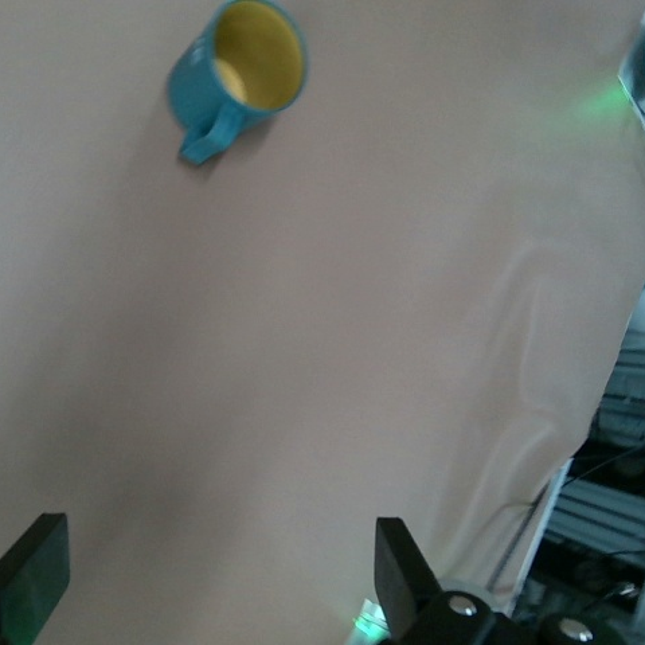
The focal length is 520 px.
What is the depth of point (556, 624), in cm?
9.7
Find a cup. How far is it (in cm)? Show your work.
Location: (239, 74)
Edges: (173, 112), (296, 28)
Size in pixels = sqrt((296 - 173)**2 + (112 - 28)**2) = 149 px
Actual size ~ 11.5 cm
Depth = focal length * actual size / size in pixels = 520 * 11.5 / 149 = 40.1 cm
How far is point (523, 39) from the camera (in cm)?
66.5
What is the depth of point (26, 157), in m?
0.385
